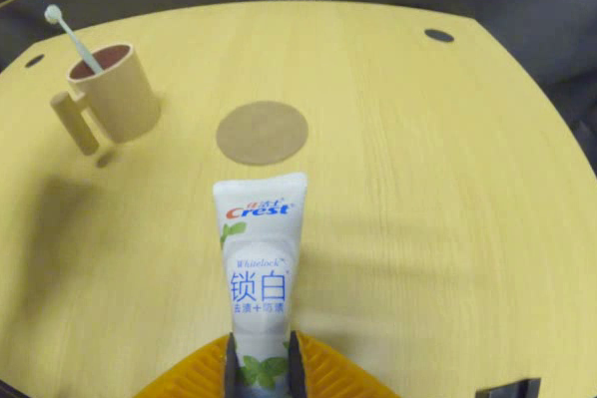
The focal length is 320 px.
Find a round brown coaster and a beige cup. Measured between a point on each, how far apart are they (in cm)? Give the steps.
Round brown coaster: at (261, 135), depth ≈ 29.3 cm
Beige cup: at (114, 93), depth ≈ 25.9 cm
Difference in the image plane ≈ 14.3 cm
Depth difference = 29.3 - 25.9 = 3.4 cm
Total distance = √(difference in the image plane² + depth difference²) = √(14.3² + 3.4²) = 14.7 cm
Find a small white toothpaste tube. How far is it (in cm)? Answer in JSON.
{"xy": [256, 202], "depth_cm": 14.3}
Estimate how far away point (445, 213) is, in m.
0.228
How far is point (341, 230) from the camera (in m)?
0.229
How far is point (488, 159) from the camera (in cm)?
25.5
